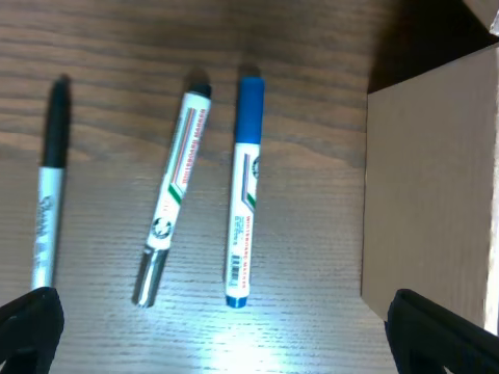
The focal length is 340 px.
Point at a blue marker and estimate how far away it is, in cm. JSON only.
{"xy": [253, 84], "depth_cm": 19.5}
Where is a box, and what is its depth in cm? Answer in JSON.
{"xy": [438, 115], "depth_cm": 14.3}
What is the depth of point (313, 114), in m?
0.212
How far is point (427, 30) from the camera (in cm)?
21.0
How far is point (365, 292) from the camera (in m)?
0.213
